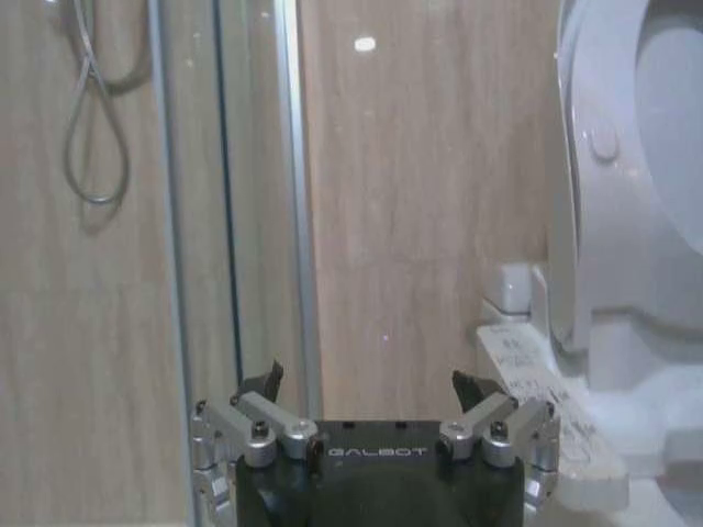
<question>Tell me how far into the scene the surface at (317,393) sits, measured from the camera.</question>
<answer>Somewhere near 741 mm.</answer>
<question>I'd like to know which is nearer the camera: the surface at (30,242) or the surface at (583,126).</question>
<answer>Should be the surface at (583,126).</answer>
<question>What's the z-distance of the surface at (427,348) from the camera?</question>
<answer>The depth is 789 mm.</answer>
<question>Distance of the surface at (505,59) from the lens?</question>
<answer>I'd say 772 mm.</answer>
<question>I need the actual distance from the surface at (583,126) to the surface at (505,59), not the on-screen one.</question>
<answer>They're about 376 mm apart.</answer>
